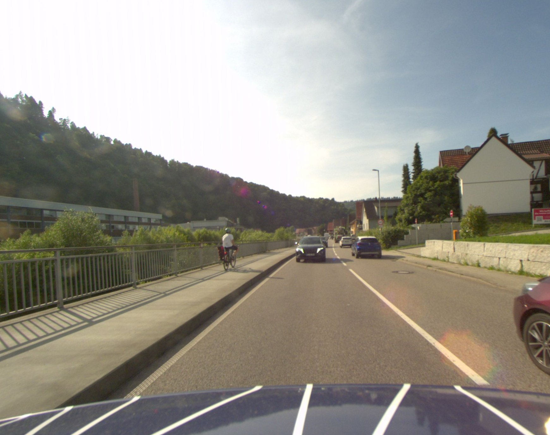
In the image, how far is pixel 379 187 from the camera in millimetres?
28355

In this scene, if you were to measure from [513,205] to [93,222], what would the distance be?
47645 millimetres

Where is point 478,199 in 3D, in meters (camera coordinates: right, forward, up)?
(19.38, 25.34, 1.73)

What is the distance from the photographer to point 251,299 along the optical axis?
7.93 m

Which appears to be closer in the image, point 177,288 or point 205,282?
point 177,288

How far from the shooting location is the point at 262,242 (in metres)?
26.7

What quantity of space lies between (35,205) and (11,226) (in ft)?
19.2

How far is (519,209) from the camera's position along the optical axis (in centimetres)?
2423

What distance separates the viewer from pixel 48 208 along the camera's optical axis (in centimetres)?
6316

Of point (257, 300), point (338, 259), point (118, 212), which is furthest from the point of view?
point (118, 212)

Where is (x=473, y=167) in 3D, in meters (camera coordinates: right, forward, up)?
(18.89, 25.64, 4.74)

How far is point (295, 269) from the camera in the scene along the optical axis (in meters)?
15.0

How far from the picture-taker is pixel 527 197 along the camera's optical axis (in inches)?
949

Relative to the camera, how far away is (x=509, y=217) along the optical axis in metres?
24.0

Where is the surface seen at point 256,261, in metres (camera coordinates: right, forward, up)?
(-1.05, 18.12, -2.79)

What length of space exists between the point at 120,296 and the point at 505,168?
31.2 meters

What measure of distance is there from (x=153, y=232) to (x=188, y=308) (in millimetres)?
55758

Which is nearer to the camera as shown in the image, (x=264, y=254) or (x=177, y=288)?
(x=177, y=288)

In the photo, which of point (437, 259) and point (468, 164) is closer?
point (437, 259)

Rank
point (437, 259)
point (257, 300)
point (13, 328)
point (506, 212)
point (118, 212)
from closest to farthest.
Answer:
point (13, 328)
point (257, 300)
point (437, 259)
point (506, 212)
point (118, 212)

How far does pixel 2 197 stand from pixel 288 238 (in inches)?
1936

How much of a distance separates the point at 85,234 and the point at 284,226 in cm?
2580

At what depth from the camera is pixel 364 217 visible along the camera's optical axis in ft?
219
